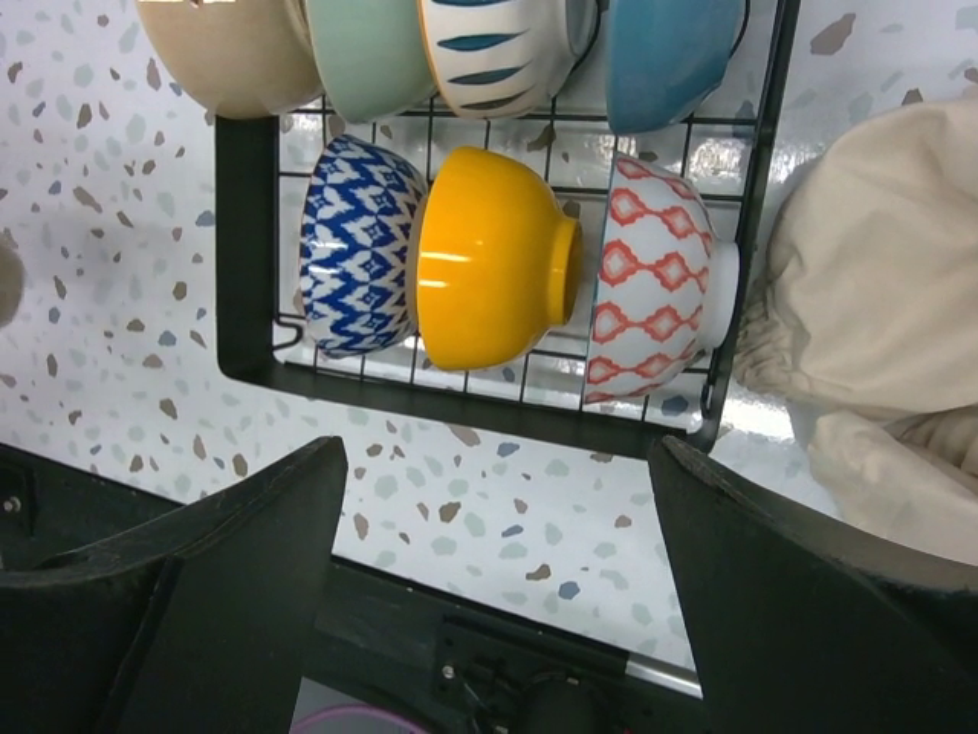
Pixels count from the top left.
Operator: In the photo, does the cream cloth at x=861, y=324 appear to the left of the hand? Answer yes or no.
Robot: no
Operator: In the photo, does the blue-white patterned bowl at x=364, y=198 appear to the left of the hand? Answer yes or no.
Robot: yes
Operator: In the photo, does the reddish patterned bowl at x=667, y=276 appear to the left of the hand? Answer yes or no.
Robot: no
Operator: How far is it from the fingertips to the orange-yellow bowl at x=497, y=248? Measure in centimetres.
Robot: 13
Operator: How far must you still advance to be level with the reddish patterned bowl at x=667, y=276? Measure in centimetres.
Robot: 9
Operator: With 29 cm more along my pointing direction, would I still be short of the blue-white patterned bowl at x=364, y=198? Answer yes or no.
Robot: no
